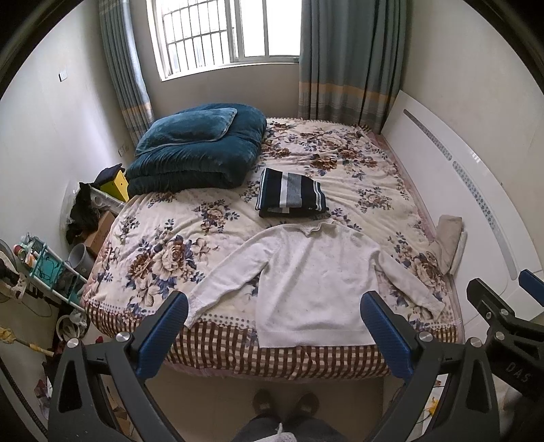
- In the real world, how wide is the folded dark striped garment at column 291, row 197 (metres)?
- Around 0.319 metres.
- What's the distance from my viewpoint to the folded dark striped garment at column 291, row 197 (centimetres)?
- Around 95.2 centimetres.
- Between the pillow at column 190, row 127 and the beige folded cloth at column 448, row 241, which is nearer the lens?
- The beige folded cloth.
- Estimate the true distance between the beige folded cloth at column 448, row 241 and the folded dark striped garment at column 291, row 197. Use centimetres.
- Around 83.6 centimetres.
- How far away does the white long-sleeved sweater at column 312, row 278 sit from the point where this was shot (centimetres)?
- Around 78.5 centimetres.
